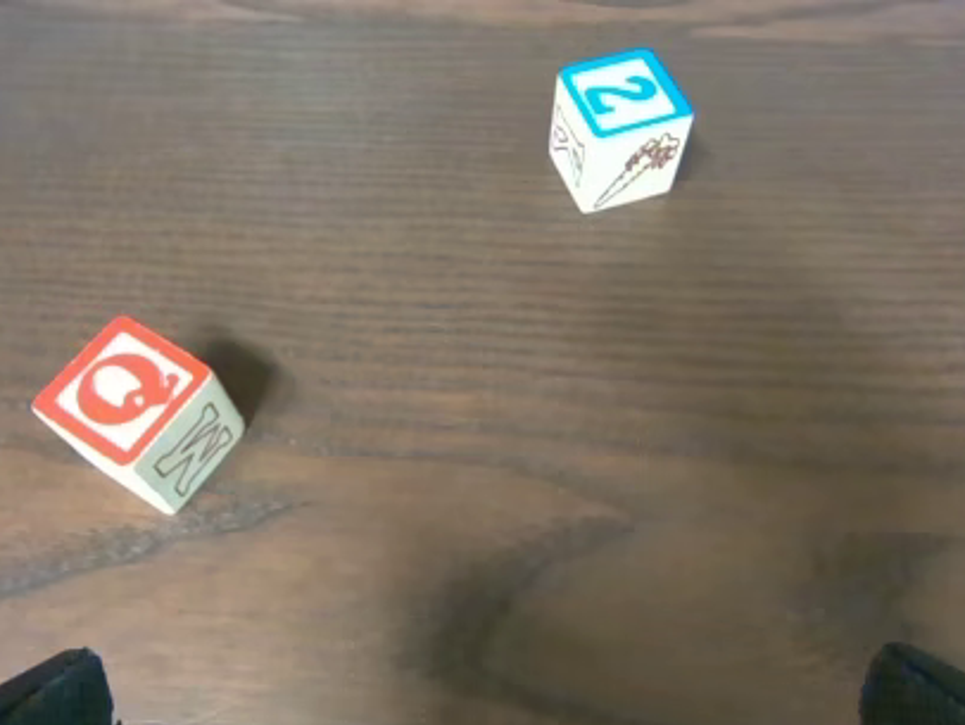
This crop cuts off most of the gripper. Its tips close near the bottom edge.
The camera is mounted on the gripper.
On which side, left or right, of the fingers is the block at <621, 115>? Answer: Right
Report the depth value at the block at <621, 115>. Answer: 20.8cm
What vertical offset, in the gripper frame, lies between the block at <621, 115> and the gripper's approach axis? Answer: 6.1cm up
